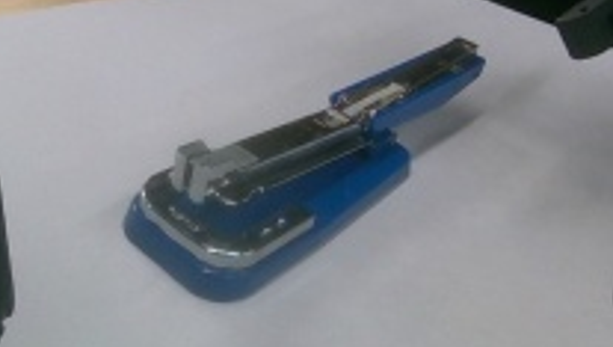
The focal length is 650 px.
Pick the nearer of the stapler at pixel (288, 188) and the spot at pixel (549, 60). the stapler at pixel (288, 188)
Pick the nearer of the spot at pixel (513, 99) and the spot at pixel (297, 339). the spot at pixel (297, 339)
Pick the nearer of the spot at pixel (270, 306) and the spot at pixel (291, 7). the spot at pixel (270, 306)
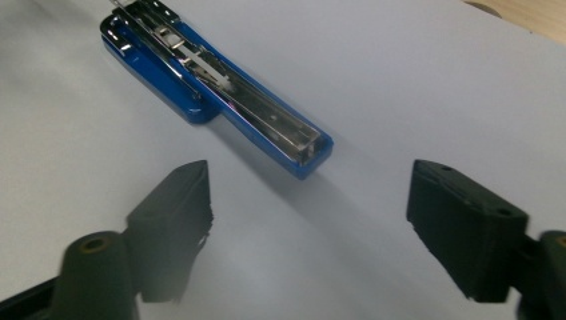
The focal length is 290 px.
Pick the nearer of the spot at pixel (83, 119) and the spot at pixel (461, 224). the spot at pixel (461, 224)
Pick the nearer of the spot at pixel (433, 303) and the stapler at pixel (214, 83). the spot at pixel (433, 303)
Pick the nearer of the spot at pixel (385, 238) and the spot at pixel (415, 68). the spot at pixel (385, 238)
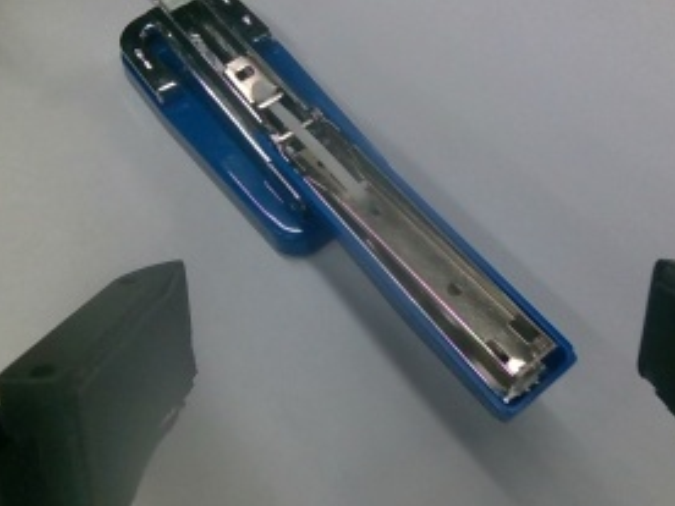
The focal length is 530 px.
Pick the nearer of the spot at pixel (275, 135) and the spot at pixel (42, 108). the spot at pixel (275, 135)
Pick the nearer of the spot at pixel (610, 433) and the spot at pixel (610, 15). the spot at pixel (610, 433)
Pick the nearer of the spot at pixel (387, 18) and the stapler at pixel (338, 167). the stapler at pixel (338, 167)
